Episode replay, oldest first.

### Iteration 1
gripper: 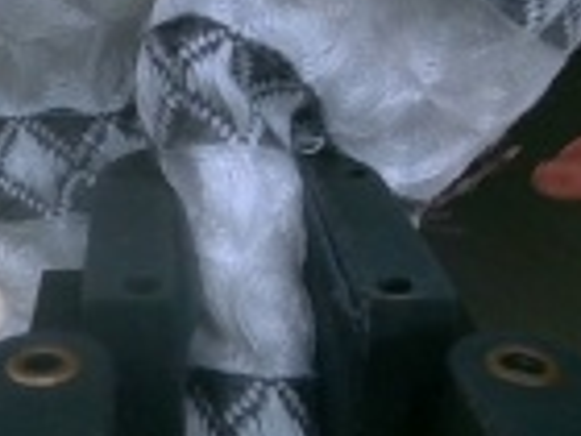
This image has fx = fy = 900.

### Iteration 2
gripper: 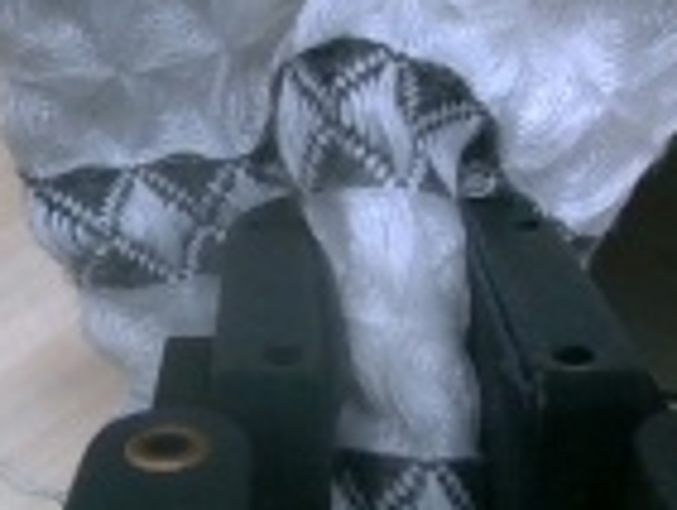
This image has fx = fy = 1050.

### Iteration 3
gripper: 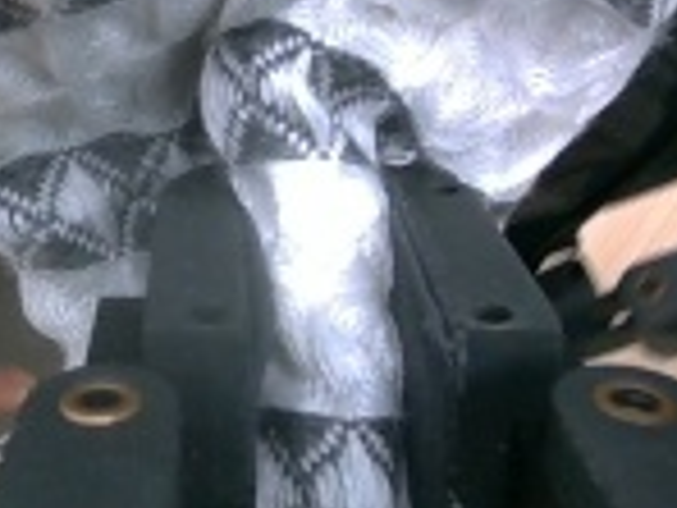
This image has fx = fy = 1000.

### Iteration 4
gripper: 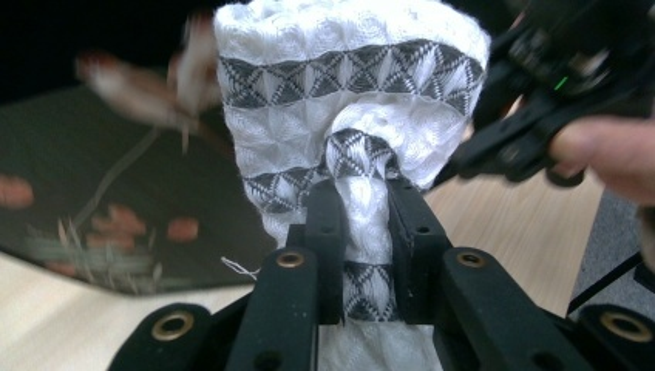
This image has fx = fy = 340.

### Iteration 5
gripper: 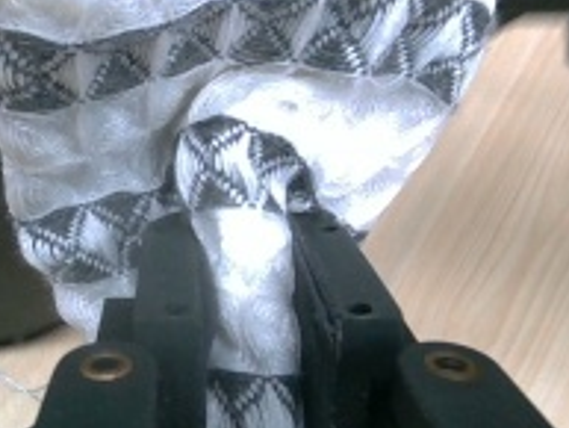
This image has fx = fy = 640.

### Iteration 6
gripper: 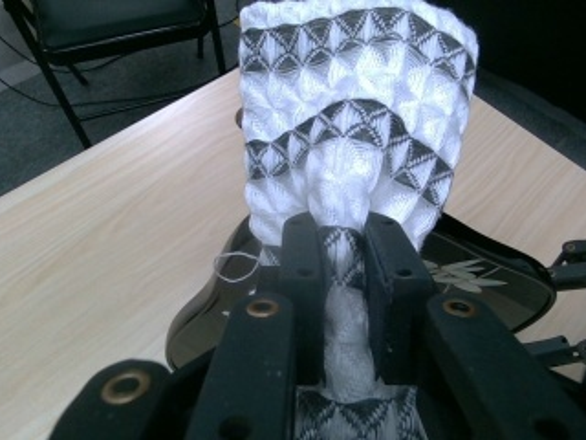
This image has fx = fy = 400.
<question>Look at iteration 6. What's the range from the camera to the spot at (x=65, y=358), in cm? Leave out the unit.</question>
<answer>34.2</answer>
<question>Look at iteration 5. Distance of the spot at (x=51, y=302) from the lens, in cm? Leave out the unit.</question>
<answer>17.4</answer>
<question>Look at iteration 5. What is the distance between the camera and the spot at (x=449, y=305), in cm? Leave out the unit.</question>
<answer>24.5</answer>
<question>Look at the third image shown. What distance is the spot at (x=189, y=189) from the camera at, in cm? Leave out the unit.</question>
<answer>8.4</answer>
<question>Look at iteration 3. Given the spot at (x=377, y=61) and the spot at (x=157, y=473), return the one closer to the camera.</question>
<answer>spot at (x=157, y=473)</answer>
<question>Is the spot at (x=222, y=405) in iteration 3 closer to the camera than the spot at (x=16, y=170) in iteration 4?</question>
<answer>yes</answer>
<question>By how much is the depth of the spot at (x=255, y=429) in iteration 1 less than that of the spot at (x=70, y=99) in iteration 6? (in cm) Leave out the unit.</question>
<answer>117.8</answer>
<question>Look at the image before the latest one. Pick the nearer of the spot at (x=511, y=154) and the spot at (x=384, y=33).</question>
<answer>spot at (x=384, y=33)</answer>
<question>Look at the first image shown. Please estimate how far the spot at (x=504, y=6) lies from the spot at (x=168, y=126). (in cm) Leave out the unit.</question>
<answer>3.8</answer>
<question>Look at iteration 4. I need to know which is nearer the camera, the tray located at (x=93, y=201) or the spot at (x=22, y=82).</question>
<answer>spot at (x=22, y=82)</answer>
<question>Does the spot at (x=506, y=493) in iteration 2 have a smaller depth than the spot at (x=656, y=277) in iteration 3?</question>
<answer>yes</answer>
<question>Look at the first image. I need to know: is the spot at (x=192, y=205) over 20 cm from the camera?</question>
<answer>no</answer>
